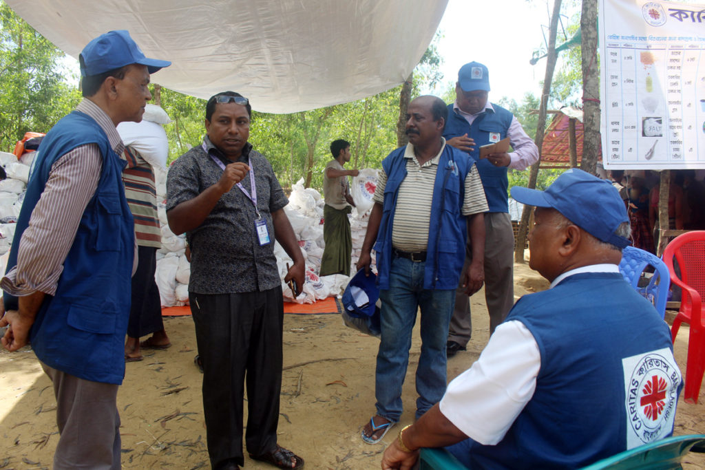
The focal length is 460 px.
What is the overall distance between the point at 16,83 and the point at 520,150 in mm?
17019

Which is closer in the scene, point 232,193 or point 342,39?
point 232,193

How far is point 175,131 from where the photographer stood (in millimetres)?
22891

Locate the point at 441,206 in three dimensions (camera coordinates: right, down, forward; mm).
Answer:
(493, -160, 2539)

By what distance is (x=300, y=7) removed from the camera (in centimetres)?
363

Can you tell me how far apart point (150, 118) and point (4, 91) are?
14775mm

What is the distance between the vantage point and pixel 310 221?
625 centimetres

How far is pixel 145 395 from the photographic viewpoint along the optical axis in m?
3.04

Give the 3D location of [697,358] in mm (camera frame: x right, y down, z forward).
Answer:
(2236, 798, 2973)

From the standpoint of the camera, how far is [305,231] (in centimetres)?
616

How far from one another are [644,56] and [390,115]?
1396 centimetres

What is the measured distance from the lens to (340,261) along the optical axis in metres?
5.75

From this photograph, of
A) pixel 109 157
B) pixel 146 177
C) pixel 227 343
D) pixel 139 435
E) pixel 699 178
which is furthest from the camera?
pixel 699 178

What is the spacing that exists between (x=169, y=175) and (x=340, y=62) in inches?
114

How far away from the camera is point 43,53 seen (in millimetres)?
15422

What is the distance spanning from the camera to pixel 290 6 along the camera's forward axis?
11.8 feet

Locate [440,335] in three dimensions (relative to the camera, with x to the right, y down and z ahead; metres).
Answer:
(0.50, 0.57, 2.62)

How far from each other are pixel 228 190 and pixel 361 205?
13.5ft

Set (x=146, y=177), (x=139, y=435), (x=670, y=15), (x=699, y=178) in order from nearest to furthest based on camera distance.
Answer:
(x=139, y=435)
(x=146, y=177)
(x=670, y=15)
(x=699, y=178)

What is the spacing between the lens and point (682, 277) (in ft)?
10.6

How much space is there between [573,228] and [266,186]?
5.04 ft

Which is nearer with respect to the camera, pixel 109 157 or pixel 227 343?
pixel 109 157
